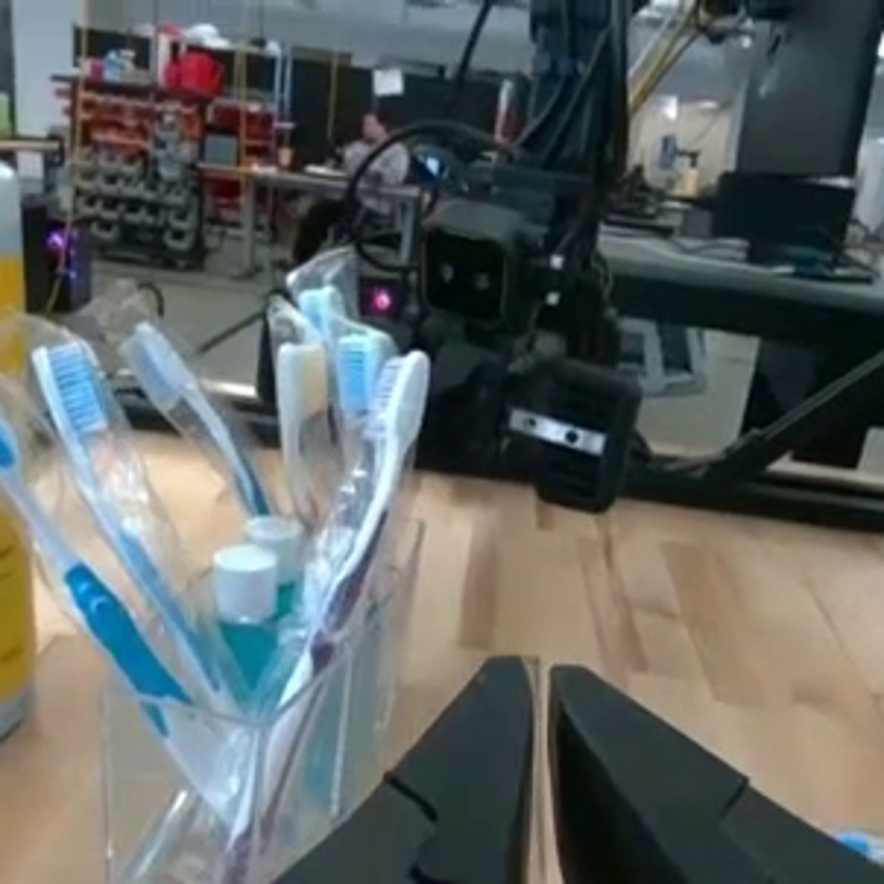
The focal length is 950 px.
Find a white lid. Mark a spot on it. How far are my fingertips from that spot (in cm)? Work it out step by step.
Where the fingertips would meet: pixel (541, 701), depth ≈ 11.0 cm
White lid: pixel (247, 560), depth ≈ 35.2 cm
Ahead = object depth − fingertip depth = 35.2 − 11.0 = 24.2 cm
Right of the fingertips ≈ -8.7 cm
Down from the fingertips ≈ -1.0 cm
Straight-line distance = √(ahead² + right² + down²) = √(24.2² + (-8.7)² + (-1.0)²) = 25.7 cm
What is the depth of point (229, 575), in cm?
34.7
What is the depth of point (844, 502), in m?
0.782
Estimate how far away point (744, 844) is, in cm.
6.5
